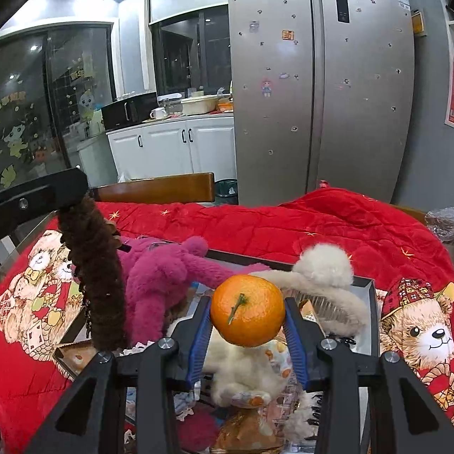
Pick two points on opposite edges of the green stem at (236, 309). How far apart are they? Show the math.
Actual size ≈ 1.6 cm
Edge pixels: (228, 324), (244, 295)
Size in the image = √((244 - 228)² + (324 - 295)²) = 33 px
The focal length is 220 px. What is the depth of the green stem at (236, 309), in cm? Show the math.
Distance from the camera = focal length · actual size / size in the image = 220 · 1.6 / 33 = 10.7 cm
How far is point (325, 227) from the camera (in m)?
0.339
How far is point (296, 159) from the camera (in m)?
1.029
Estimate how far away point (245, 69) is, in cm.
76.9
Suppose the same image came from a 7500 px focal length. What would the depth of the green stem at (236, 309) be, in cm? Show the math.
Distance from the camera = focal length · actual size / size in the image = 7500 · 1.6 / 33 = 363.6 cm
